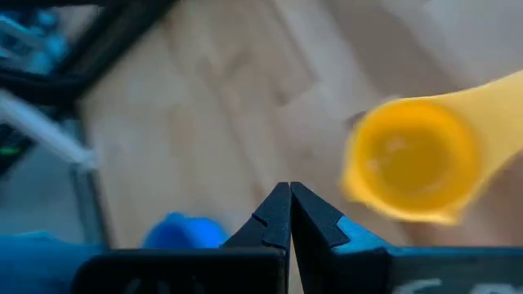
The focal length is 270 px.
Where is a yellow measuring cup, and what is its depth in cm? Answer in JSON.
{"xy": [431, 144], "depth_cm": 17.8}
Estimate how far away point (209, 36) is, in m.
0.282
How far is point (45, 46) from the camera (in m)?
0.419
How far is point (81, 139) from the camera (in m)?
0.376
